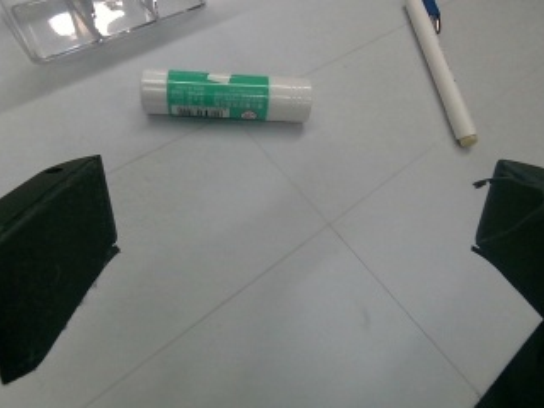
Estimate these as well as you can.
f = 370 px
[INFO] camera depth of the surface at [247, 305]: 17.1 centimetres
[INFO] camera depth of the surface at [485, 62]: 28.2 centimetres
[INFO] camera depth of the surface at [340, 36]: 27.2 centimetres
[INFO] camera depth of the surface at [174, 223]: 18.5 centimetres
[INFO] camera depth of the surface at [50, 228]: 6.7 centimetres
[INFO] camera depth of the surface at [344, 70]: 25.5 centimetres
